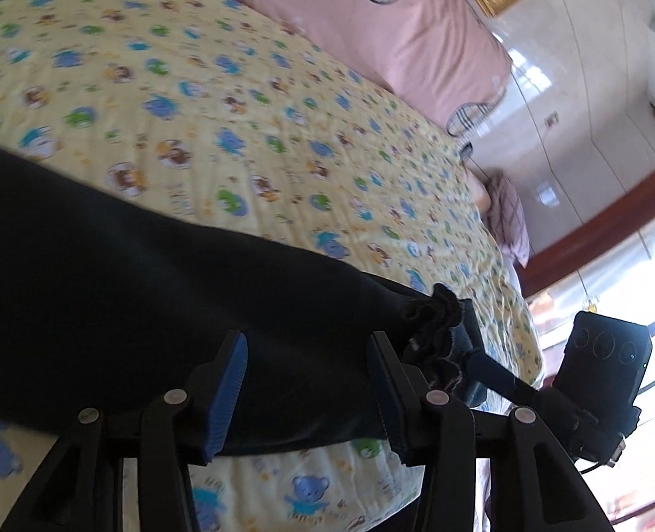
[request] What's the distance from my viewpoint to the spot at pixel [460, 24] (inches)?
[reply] 20.9 in
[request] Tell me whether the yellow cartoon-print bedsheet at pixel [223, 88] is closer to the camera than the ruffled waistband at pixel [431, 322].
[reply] no
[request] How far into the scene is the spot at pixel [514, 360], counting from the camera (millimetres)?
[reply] 484 mm
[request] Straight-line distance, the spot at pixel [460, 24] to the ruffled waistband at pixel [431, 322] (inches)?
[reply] 29.6 in
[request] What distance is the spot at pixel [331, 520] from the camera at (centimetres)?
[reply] 16.2 cm
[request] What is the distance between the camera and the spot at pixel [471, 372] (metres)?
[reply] 0.178 m
